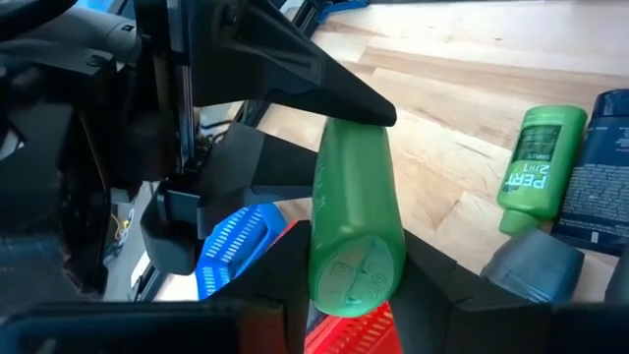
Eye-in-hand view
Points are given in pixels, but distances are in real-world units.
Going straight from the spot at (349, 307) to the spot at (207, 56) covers 0.092 metres.
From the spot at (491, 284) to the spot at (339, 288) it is 0.036 metres.
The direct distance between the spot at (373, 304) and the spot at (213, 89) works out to 0.089 metres.
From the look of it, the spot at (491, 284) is 0.066 metres from the camera.
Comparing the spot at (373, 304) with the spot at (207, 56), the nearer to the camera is the spot at (373, 304).
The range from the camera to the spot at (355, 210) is 0.082 metres.
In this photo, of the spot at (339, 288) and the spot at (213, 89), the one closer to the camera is the spot at (339, 288).
